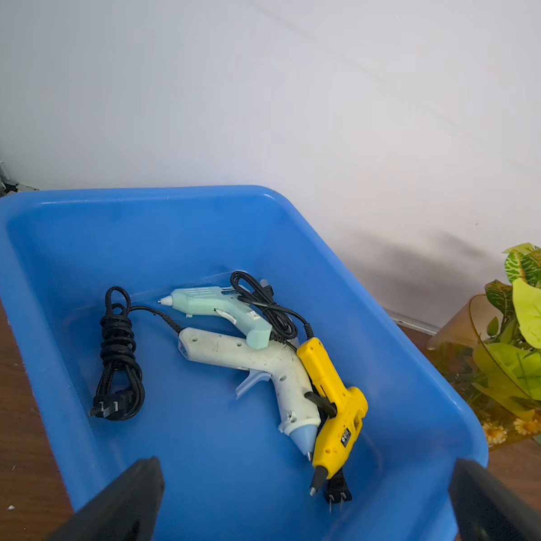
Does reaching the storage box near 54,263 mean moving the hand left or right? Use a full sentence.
To center on the storage box near 54,263, the arm must translate left.
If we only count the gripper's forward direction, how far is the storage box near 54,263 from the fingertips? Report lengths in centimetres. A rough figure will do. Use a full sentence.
To be level with the storage box near 54,263, the gripper must still advance 20 cm.
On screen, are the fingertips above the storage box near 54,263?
No.
